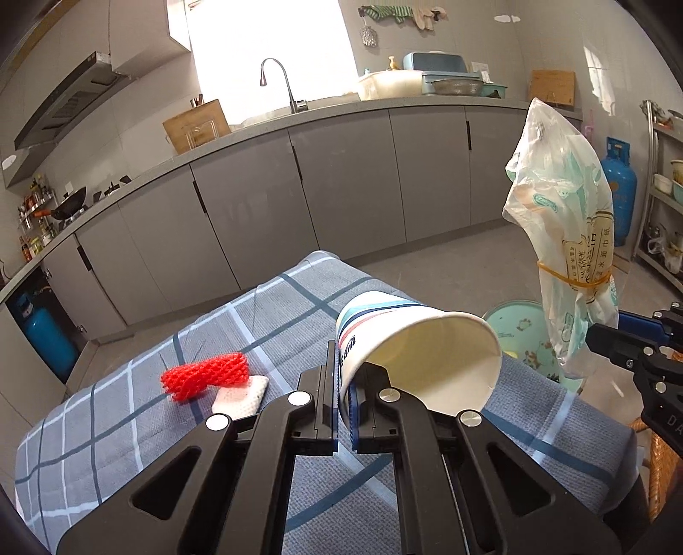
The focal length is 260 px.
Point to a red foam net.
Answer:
(204, 375)

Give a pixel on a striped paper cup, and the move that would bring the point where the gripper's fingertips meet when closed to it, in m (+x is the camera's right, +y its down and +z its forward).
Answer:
(409, 341), offset (0.042, 0.001, 0.018)

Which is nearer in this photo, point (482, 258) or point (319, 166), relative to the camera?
point (319, 166)

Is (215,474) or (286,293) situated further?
(286,293)

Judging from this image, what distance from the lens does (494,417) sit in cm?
17.6

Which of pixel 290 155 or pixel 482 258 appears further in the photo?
pixel 482 258

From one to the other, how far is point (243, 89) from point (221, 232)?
90.8 cm

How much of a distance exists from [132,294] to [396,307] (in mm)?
1501

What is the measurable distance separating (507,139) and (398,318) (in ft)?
4.956

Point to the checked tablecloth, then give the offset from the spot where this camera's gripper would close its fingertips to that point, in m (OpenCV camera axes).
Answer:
(150,427), offset (-0.226, 0.141, 0.089)

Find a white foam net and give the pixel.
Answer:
(241, 395)

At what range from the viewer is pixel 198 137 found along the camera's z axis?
1159mm

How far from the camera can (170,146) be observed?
122.4cm

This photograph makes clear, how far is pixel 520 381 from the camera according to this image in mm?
195

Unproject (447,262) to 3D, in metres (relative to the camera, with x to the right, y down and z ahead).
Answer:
(0.527, -0.087, 1.204)

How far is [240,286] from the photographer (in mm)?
1225

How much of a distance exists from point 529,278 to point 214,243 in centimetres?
144.2

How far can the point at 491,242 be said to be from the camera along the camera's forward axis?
1.262 m

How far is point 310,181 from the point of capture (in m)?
1.032

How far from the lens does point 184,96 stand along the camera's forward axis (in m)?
1.089

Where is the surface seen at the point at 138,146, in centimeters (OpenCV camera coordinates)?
(-127.2, -85.0, 115.4)
